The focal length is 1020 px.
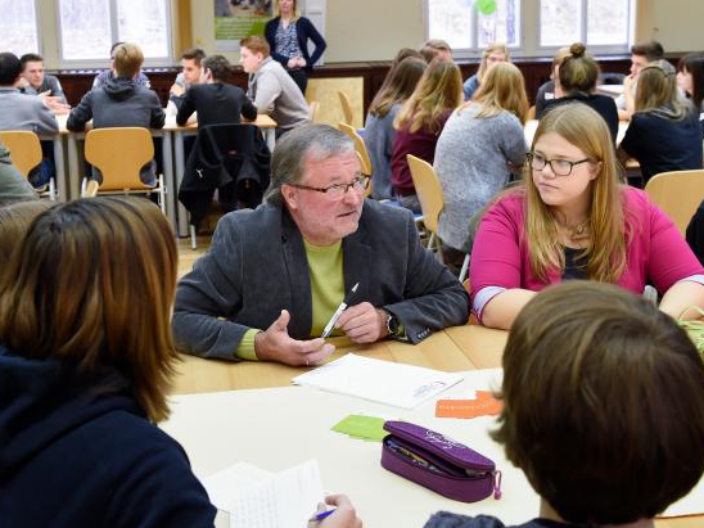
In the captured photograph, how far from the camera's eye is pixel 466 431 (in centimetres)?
200

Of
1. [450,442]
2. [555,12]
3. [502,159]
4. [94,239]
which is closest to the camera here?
[94,239]

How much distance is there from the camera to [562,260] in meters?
2.77

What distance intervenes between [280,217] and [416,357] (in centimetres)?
51

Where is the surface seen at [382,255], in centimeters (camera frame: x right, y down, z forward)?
(8, -2, 271)

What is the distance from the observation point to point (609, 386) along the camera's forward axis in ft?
3.22

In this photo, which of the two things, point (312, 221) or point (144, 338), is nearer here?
point (144, 338)

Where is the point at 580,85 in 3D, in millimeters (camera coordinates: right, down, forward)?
(1334, -1045, 5939)

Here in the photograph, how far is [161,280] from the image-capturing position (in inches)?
55.2

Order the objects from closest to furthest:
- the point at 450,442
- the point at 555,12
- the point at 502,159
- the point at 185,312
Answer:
the point at 450,442 → the point at 185,312 → the point at 502,159 → the point at 555,12

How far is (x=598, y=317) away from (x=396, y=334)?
5.21ft

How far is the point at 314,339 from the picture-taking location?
2.55m

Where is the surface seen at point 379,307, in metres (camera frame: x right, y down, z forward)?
(0.07, 0.11, 2.66)

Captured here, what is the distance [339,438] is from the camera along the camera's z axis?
197 cm

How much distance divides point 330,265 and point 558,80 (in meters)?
3.86

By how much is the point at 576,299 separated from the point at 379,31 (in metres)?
10.6

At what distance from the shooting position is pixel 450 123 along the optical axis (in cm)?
517

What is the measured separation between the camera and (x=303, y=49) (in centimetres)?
1050

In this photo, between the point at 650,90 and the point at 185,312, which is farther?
the point at 650,90

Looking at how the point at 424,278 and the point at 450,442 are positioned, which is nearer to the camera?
the point at 450,442

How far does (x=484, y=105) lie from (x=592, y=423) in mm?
4258

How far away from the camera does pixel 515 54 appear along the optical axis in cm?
1164

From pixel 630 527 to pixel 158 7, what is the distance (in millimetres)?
10556
